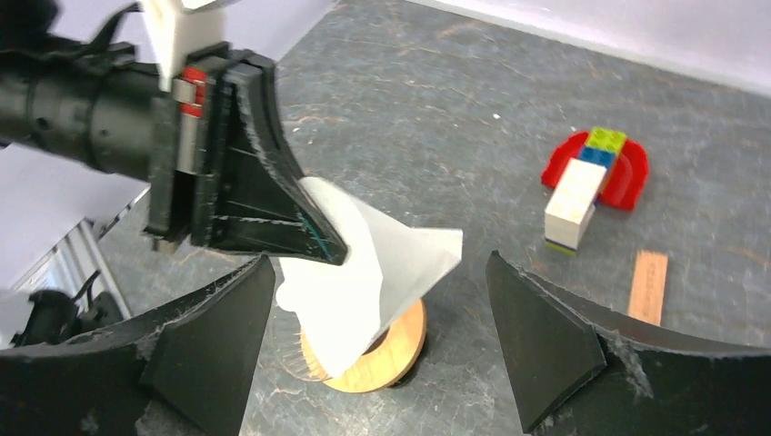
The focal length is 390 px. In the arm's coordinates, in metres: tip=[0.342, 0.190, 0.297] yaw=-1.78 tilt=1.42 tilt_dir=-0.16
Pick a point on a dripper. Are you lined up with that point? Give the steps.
Dripper: at (401, 349)
Spot straight below the gripper: (480, 374)
Gap right in the picture ≈ -0.052 m
Gap up in the picture ≈ 0.010 m
Picture right, in the arm's axes = (cos(yaw), sin(yaw)) = (cos(-1.78), sin(-1.78)) = (-0.208, -0.978)
Picture up, in the arm's axes = (-sin(yaw), cos(yaw)) = (0.978, -0.208)
Move = gap right · picture right + gap up · picture up = -0.052 · (-0.208, -0.978) + 0.010 · (0.978, -0.208) = (0.021, 0.049) m
Target = tip + move = (0.342, 0.190) + (0.021, 0.049) = (0.363, 0.239) m
Length of the move = √(0.021² + 0.049²) = 0.053 m
Lined up (within 0.02 m)? 0.053 ≥ 0.02, so no
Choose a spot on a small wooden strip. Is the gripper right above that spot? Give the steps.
Small wooden strip: at (648, 286)
Spot straight below the gripper: (480, 374)
Gap right in the picture ≈ 0.163 m
Gap up in the picture ≈ 0.065 m
Picture right, in the arm's axes = (cos(yaw), sin(yaw)) = (cos(-1.78), sin(-1.78)) = (-0.208, -0.978)
Picture up, in the arm's axes = (-sin(yaw), cos(yaw)) = (0.978, -0.208)
Move = gap right · picture right + gap up · picture up = 0.163 · (-0.208, -0.978) + 0.065 · (0.978, -0.208) = (0.030, -0.173) m
Target = tip + move = (0.342, 0.190) + (0.030, -0.173) = (0.372, 0.017) m
Length of the move = √(0.030² + (-0.173)²) = 0.176 m
Lined up (within 0.02 m)? 0.176 ≥ 0.02, so no
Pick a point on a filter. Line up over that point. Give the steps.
Filter: at (391, 273)
Spot straight below the gripper: (480, 374)
Gap right in the picture ≈ -0.010 m
Gap up in the picture ≈ 0.013 m
Picture right, in the arm's axes = (cos(yaw), sin(yaw)) = (cos(-1.78), sin(-1.78)) = (-0.208, -0.978)
Picture up, in the arm's axes = (-sin(yaw), cos(yaw)) = (0.978, -0.208)
Move = gap right · picture right + gap up · picture up = -0.010 · (-0.208, -0.978) + 0.013 · (0.978, -0.208) = (0.015, 0.007) m
Target = tip + move = (0.342, 0.190) + (0.015, 0.007) = (0.357, 0.197) m
Length of the move = √(0.015² + 0.007²) = 0.017 m
Already lined up (within 0.02 m)? 0.017 < 0.02, so yes
